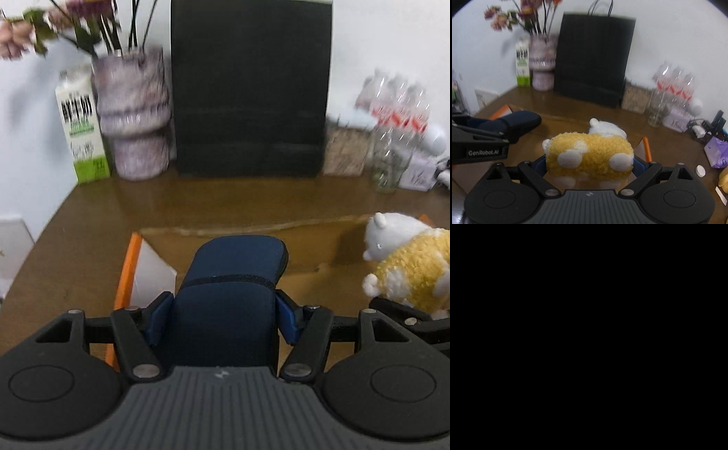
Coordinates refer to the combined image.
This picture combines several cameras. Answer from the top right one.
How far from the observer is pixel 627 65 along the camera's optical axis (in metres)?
0.466

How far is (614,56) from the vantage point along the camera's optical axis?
1.193ft

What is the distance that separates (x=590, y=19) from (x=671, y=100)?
1.363 feet

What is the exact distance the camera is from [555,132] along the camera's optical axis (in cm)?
29.3

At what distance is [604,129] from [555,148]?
0.065m

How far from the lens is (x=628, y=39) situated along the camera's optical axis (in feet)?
1.031

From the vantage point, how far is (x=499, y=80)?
68.9 cm

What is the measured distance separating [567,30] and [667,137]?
0.500 metres

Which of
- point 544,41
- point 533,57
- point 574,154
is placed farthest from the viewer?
point 533,57

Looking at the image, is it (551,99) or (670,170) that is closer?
(670,170)

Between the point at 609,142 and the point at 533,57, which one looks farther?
the point at 533,57

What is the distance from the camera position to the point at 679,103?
0.427 meters

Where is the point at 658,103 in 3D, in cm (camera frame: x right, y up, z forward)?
(24.4, 7.5, 40.8)

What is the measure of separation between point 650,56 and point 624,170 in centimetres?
48.4

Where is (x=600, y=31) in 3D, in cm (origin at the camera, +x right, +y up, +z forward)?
(3.3, 29.6, 32.8)

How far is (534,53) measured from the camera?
1.328ft

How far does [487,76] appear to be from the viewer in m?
0.691
